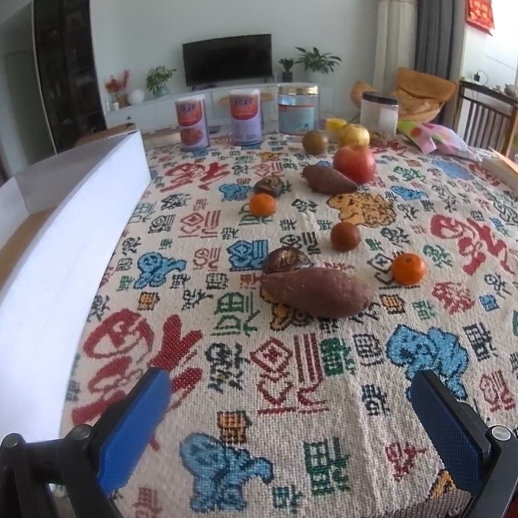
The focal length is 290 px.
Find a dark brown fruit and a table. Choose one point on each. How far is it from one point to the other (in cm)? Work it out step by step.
Dark brown fruit: at (287, 260), depth: about 25.7 cm
Table: at (340, 507), depth: about 13.7 cm
Gap across the image: about 16.1 cm
Depth gap = 25.7 - 13.7 = 12.0 cm
Distance = sqrt(gap across the image^2 + depth gap^2) = sqrt(16.1^2 + 12.0^2) = 20.1 cm
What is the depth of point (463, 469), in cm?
6.1
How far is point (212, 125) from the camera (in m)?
2.465
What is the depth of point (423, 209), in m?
0.366
